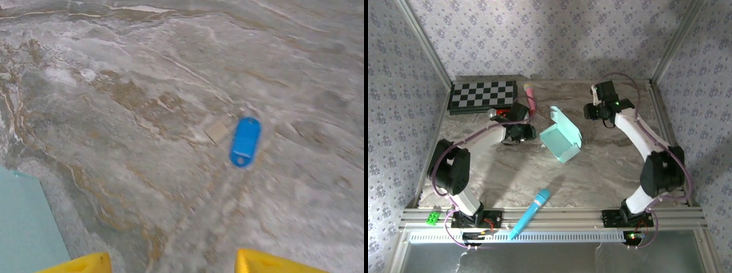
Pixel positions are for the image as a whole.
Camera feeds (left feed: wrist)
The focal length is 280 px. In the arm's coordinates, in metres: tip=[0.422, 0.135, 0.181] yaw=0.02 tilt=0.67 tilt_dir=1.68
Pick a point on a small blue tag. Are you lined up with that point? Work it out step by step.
Small blue tag: at (244, 139)
Spot straight below the gripper: (187, 238)
Offset right in the image ≈ 0.058 m
Offset up in the image ≈ 0.089 m
Image right, in the arm's axes = (cos(yaw), sin(yaw)) = (cos(0.02), sin(0.02)) = (1.000, 0.020)
Image up, in the arm's axes = (-sin(yaw), cos(yaw)) = (-0.020, 1.000)
Move = offset right × image right + offset up × image up = 0.058 × (1.000, 0.020) + 0.089 × (-0.020, 1.000) = (0.056, 0.090) m
Goal = tip + move = (0.422, 0.135) + (0.056, 0.090) = (0.478, 0.225) m
Length of the move = √(0.056² + 0.090²) = 0.106 m
Lined up (within 0.02 m)? 0.106 ≥ 0.02, so no
